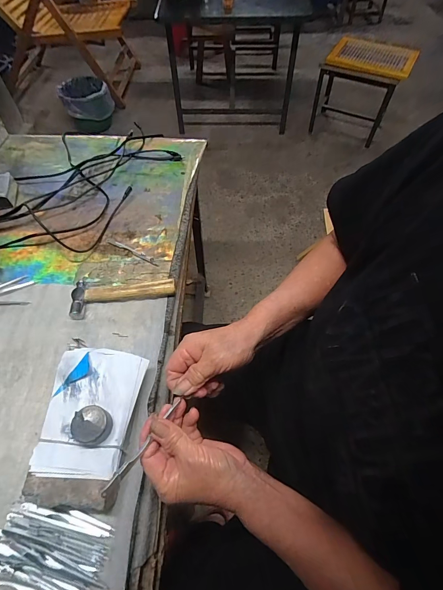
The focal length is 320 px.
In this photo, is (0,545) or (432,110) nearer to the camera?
(0,545)

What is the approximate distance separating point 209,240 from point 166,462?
1005 mm

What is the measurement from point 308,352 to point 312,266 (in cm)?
12.9

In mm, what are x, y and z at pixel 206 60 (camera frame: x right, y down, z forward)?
(-80, -1204, 1660)

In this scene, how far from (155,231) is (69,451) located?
14.24 inches

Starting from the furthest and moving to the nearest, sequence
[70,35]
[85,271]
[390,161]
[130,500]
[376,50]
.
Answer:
1. [70,35]
2. [376,50]
3. [85,271]
4. [130,500]
5. [390,161]

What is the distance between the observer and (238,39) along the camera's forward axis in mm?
1674

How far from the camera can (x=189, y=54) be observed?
167.7cm

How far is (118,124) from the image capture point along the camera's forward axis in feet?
5.25

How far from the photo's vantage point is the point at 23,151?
68.3 centimetres

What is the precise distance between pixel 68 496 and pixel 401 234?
0.39 meters

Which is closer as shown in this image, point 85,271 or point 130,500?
point 130,500

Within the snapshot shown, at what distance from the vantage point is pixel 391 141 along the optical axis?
1417mm

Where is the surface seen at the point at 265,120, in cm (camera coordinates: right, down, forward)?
(21.1, -83.3, 153.1)

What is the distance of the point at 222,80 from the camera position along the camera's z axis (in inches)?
67.58

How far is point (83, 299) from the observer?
0.47 m

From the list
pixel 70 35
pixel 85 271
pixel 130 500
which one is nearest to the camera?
pixel 130 500

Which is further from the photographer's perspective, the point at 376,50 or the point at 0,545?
the point at 376,50

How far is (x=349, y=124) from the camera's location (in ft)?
4.79

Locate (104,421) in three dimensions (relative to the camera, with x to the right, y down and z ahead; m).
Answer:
(-0.126, 0.137, 0.338)

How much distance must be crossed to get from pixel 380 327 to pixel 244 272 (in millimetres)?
917

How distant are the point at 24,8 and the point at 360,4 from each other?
169.0 centimetres

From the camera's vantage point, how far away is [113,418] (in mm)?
355
